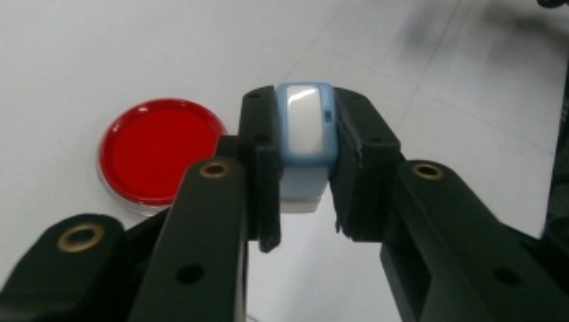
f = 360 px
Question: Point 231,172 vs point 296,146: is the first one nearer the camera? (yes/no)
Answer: Yes

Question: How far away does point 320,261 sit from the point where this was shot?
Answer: 20.5 centimetres

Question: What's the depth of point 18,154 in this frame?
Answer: 21.9 centimetres

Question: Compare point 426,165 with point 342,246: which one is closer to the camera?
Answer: Point 426,165

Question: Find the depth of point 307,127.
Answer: 10.1 centimetres

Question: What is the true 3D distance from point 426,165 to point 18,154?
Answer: 24.2 centimetres

